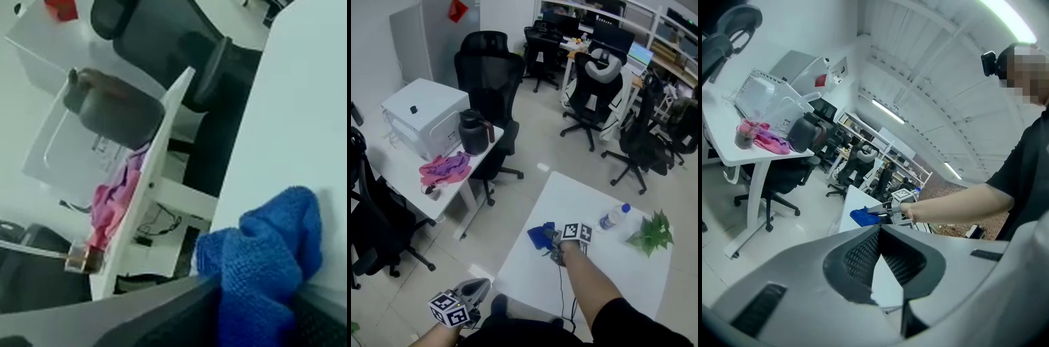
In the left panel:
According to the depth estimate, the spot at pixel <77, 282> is 84.0 cm from the camera.
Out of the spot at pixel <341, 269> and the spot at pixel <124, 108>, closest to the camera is the spot at pixel <341, 269>.
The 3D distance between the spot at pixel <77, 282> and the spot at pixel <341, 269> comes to 92.5 cm.
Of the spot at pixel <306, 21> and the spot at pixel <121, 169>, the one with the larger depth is the spot at pixel <121, 169>.
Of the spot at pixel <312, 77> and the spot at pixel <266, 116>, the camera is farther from the spot at pixel <266, 116>.
